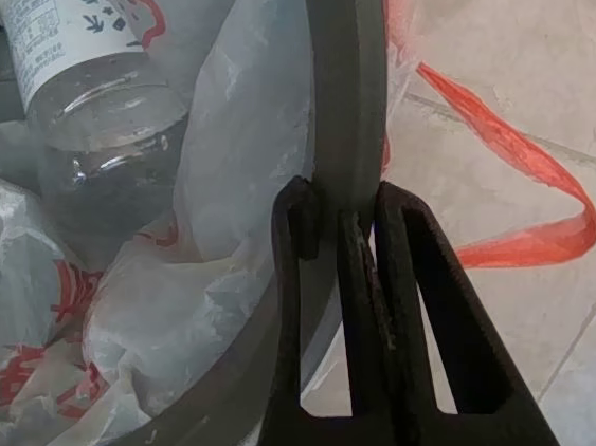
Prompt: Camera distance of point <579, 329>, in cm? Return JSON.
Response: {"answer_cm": 47.6}

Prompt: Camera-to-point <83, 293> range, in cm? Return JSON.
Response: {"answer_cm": 22.8}

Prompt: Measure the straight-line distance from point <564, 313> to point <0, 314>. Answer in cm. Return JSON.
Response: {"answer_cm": 37.9}

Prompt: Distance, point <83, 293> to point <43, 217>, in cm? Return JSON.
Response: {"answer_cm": 2.9}

